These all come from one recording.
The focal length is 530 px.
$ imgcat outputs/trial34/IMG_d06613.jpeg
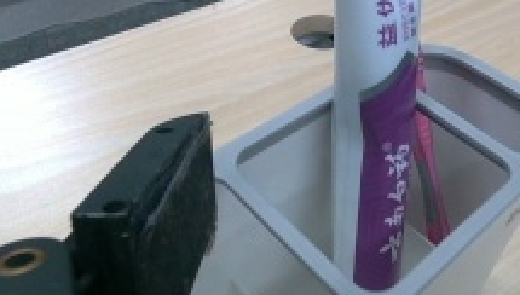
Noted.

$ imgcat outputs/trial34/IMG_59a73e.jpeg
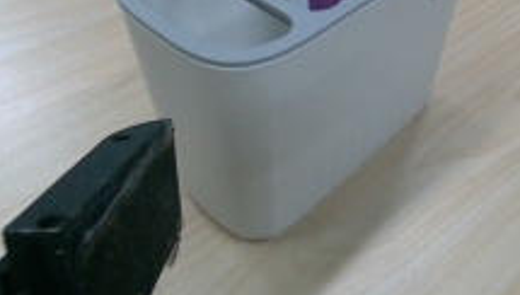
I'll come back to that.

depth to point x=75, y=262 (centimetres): 6.9
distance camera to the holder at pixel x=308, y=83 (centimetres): 17.7
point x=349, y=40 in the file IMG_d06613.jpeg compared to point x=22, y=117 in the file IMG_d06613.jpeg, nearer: point x=349, y=40 in the file IMG_d06613.jpeg
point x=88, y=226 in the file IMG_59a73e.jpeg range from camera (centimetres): 7.2
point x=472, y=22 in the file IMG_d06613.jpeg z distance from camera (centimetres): 43.0
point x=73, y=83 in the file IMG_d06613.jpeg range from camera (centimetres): 38.5
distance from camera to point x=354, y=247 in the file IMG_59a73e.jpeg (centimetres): 24.2
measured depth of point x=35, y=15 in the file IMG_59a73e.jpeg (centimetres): 37.0
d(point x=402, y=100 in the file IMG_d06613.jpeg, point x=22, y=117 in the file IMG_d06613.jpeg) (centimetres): 27.3
